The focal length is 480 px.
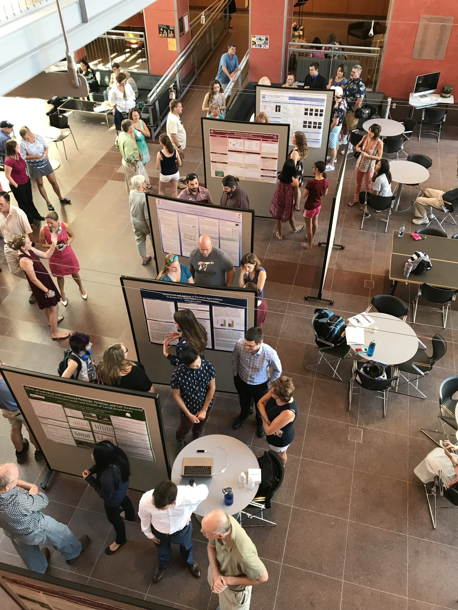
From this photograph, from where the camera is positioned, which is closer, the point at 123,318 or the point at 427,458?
the point at 427,458

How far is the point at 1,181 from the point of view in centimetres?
908

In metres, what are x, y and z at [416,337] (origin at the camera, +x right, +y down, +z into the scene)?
(2.10, 0.36, 5.37)

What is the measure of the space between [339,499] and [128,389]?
238 cm

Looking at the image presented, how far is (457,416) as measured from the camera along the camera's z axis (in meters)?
4.65

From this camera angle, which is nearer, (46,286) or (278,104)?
(46,286)

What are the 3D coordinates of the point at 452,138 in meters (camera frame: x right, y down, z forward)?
(4.81, -3.60, 10.33)

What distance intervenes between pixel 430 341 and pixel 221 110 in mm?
6298

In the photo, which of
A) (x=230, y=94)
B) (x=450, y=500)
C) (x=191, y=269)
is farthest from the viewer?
(x=230, y=94)

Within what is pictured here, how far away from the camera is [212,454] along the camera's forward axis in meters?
4.19

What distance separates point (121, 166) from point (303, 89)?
3.85m

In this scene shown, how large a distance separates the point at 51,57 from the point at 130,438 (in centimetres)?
297

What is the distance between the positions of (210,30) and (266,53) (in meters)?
3.04

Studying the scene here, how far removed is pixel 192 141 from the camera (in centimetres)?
1034

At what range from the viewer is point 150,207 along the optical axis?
5836 mm

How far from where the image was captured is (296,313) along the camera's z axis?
21.4ft

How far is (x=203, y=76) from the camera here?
42.0 feet

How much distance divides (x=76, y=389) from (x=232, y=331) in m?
1.73

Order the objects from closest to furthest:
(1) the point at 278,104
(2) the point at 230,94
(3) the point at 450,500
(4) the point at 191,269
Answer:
1. (3) the point at 450,500
2. (4) the point at 191,269
3. (1) the point at 278,104
4. (2) the point at 230,94

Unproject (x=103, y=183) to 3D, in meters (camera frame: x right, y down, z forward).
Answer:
(-2.39, -2.32, 9.16)

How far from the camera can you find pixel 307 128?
834cm

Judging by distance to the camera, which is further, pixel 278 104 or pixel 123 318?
pixel 278 104

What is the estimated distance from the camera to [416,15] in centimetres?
1004
